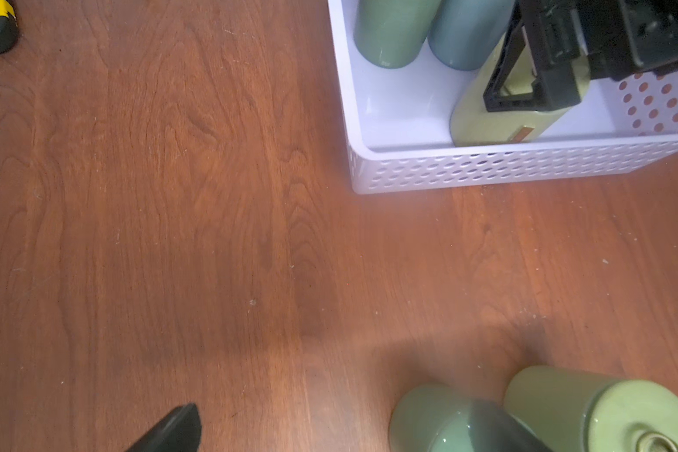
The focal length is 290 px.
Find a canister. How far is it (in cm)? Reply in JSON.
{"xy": [397, 2], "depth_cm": 25.7}
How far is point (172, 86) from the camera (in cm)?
29.6
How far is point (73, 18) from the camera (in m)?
0.303
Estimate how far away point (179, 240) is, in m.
0.263
